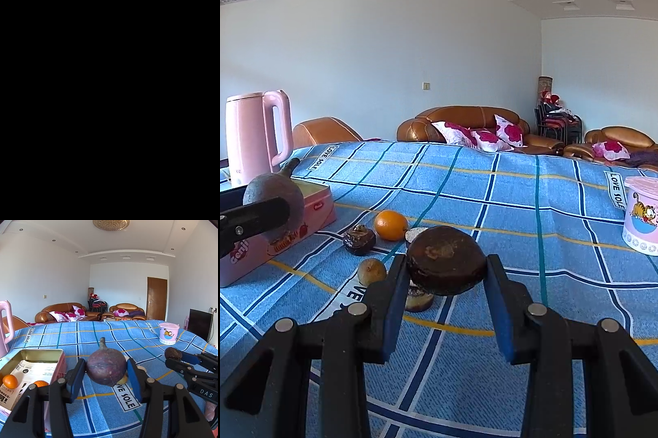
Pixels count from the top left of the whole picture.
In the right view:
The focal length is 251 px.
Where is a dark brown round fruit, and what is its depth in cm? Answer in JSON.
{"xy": [445, 260], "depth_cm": 11.1}
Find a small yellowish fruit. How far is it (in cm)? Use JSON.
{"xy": [372, 271], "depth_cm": 19.7}
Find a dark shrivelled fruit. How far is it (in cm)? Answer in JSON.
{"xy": [360, 239], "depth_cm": 25.0}
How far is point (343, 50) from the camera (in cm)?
206.3
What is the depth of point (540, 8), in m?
3.154
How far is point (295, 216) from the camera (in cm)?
14.8
